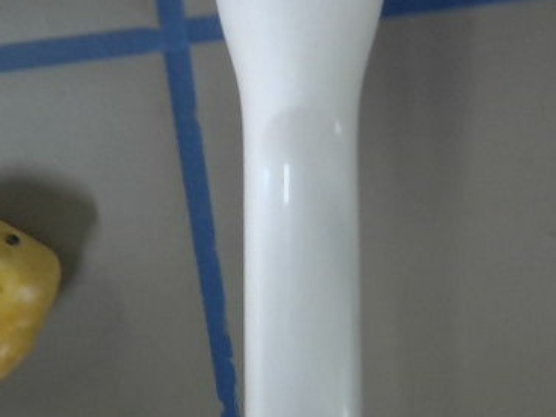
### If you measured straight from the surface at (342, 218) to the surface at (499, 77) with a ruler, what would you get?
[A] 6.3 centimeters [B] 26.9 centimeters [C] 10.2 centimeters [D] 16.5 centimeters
D

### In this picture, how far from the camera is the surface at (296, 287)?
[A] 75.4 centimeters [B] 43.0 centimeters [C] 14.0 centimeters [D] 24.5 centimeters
C

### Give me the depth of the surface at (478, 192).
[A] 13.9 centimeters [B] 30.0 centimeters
B

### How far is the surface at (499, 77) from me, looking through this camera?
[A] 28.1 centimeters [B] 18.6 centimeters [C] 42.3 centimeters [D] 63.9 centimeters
A

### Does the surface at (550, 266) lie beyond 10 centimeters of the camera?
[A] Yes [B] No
A

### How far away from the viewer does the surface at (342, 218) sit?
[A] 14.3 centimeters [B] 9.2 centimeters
A

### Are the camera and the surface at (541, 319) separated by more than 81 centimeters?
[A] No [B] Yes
A

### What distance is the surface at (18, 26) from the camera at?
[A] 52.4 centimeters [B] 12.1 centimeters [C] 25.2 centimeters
C

